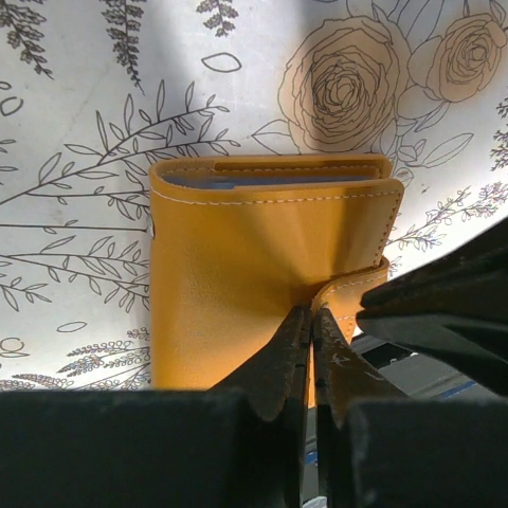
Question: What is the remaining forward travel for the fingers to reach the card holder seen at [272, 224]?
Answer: In the gripper's forward direction, the gap from the tips to the card holder seen at [272, 224] measures 5 mm.

